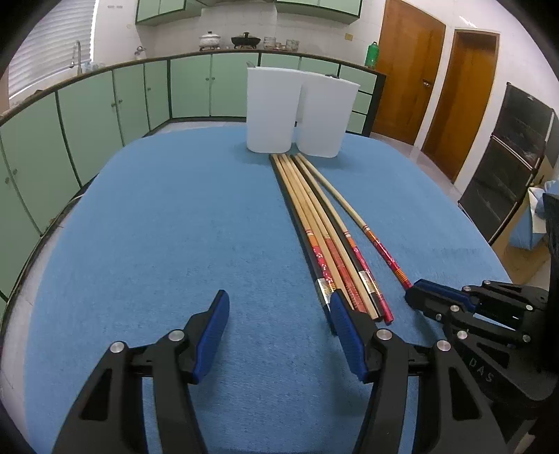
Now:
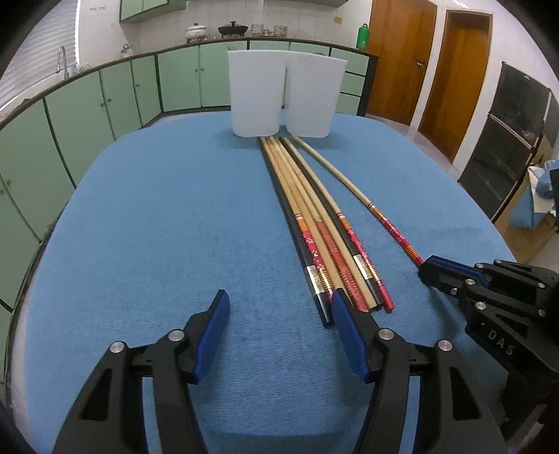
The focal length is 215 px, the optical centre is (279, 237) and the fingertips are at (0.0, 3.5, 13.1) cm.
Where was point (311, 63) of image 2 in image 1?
[327, 85]
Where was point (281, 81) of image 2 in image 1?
[296, 100]
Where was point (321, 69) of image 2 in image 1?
[336, 91]
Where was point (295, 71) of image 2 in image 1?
[310, 91]
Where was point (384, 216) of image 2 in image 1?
[377, 239]
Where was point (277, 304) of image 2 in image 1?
[290, 311]
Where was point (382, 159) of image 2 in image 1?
[387, 181]
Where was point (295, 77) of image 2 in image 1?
[309, 96]
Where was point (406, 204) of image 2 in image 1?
[406, 225]
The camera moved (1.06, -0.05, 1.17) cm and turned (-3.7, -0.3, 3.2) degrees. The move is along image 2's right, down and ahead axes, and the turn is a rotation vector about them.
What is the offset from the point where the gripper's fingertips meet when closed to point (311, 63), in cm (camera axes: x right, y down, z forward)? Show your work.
Same point in image 1: (327, 85)
Lens distortion: large, but it has little effect on this depth
With the camera's turn undone = (327, 85) rotated by (3.7, 0.3, -3.2) degrees = (321, 60)
Disparity in x = 321 − 311 = 10 px
Pixels from centre = 321 − 279 = 42 px
Depth = (focal length × move right − pixels from centre × move ahead) ÷ disparity = (215 × 1.06 − 42 × 1.17) ÷ 10 = (227.9 − 49.14) ÷ 10 = 178.76 ÷ 10 = 17.9 cm
Right of the camera ≈ 3.6 cm
Down from the camera ≈ -19.5 cm
Offset = (right, down, depth) − fingertips = (3.6, -19.5, 17.9) − (0.0, 3.5, 13.1) = (3.6, -23.0, 4.8) cm
If I closed now, would that point be between the fingertips? no
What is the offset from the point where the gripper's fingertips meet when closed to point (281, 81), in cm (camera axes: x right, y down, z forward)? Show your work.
Same point in image 1: (296, 100)
Lens distortion: too large to triangulate
Depth by eye ≈ 21.0 cm
Right of the camera ≈ 0.3 cm
Down from the camera ≈ -18.9 cm
Offset = (right, down, depth) − fingertips = (0.3, -18.9, 21.0) − (0.0, 3.5, 13.1) = (0.3, -22.4, 7.9) cm
If I closed now, would that point be between the fingertips? no
